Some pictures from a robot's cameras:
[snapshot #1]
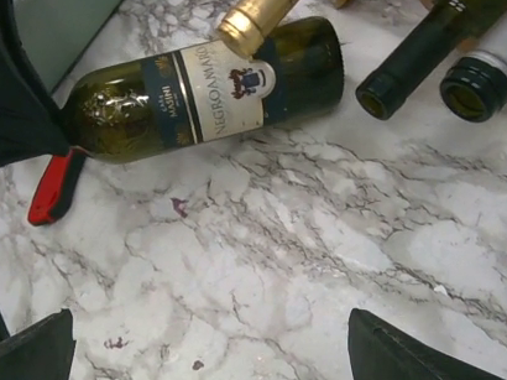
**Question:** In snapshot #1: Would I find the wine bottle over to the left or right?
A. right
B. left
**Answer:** B.

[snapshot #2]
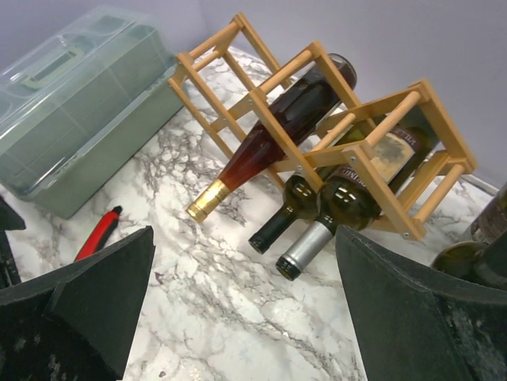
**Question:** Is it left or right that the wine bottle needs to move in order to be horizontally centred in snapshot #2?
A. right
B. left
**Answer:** B.

